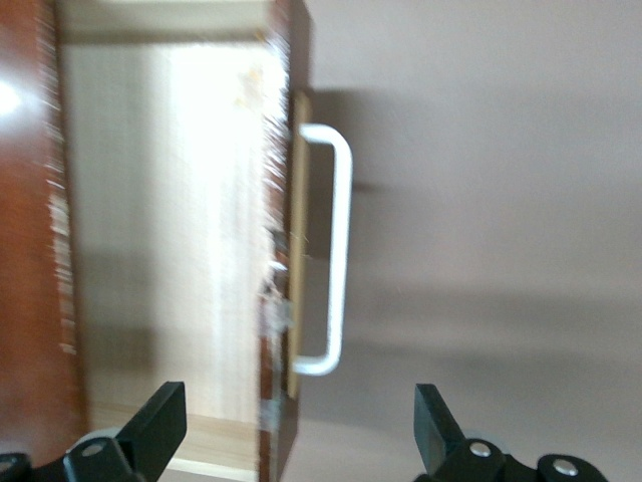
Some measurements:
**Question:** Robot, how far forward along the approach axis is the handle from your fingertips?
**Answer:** 93 millimeters

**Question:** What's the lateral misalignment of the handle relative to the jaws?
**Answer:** right by 5 millimeters

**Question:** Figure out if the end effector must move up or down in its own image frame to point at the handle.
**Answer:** up

